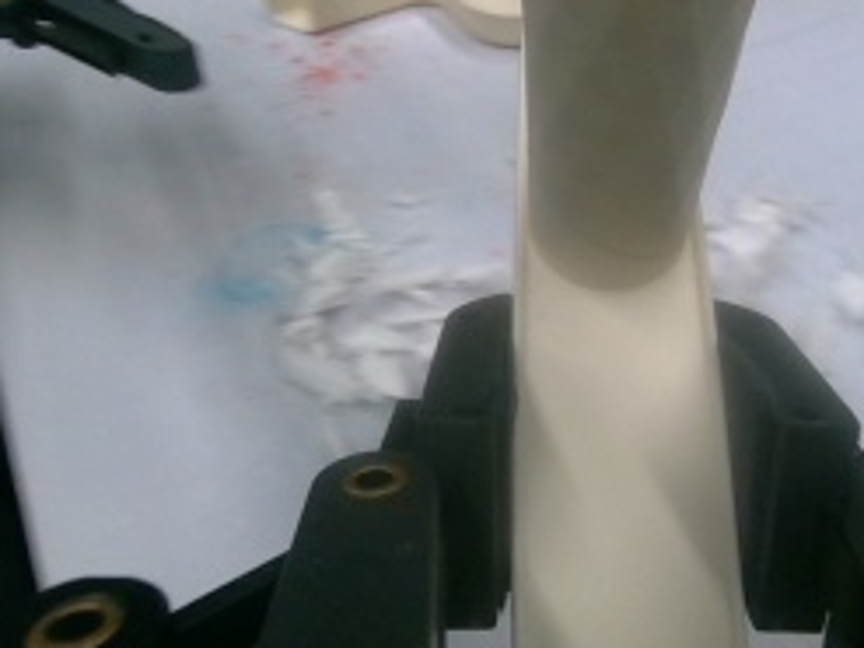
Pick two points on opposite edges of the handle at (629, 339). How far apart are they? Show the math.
True span ≈ 2.5 cm
Edges: (515, 337), (714, 341)
Apparent span = √((714 - 515)² + (341 - 337)²) = 199 px
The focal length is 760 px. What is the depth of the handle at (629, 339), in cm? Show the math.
Distance = focal length × true span / apparent span = 760 × 2.5 / 199 = 9.5 cm
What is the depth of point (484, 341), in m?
0.10
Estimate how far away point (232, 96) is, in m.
0.37
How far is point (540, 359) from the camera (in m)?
0.09
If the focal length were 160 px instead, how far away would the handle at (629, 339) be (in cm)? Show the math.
Distance = focal length × true span / apparent span = 160 × 2.5 / 199 = 2.0 cm
